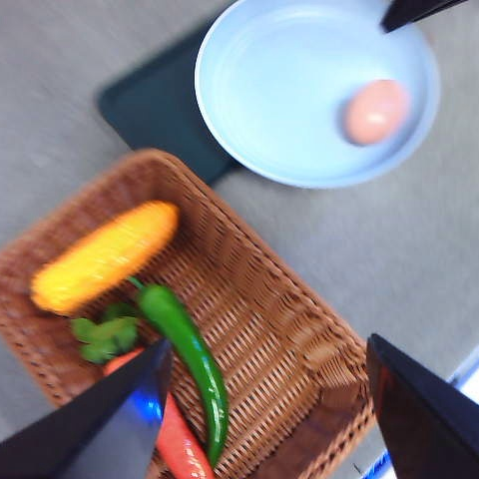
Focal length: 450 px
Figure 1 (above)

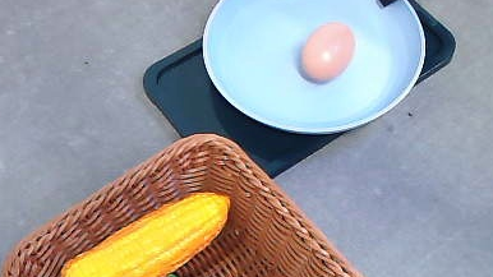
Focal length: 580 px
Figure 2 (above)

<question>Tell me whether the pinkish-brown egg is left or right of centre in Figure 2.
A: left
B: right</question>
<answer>B</answer>
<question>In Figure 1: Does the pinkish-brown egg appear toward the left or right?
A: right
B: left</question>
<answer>A</answer>
